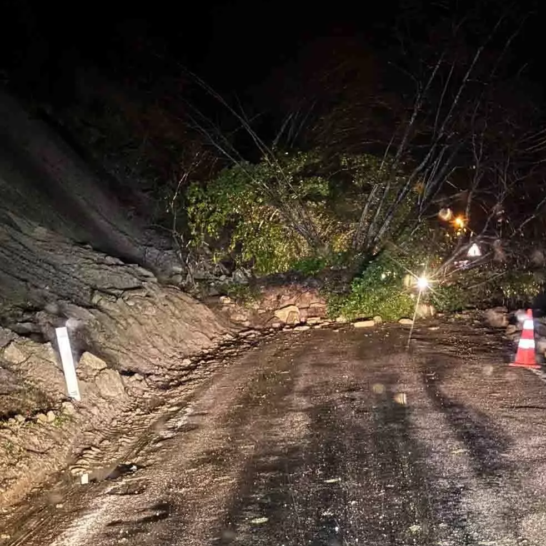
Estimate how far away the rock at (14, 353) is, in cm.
806.2
